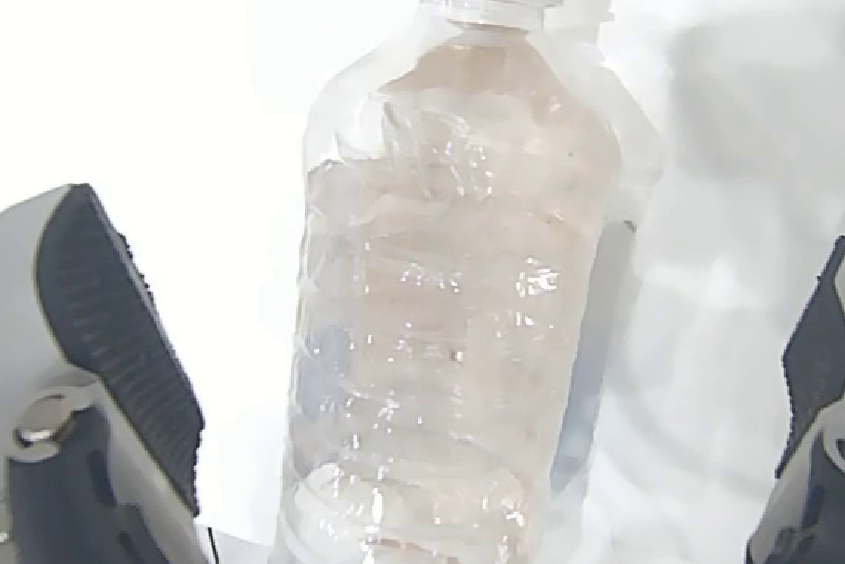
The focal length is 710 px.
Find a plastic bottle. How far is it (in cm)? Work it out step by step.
Position in the image: (461, 178)
Endpoints: (305, 234), (583, 294)
Span in the image = sqrt((583 - 305)^2 + (294 - 234)^2) = 284 px
True span ≈ 6.0 cm
Depth = focal length * true span / span in the image = 710 * 6.0 / 284 = 15.0 cm
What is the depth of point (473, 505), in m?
0.151
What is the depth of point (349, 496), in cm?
14.9
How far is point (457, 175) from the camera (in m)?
0.136
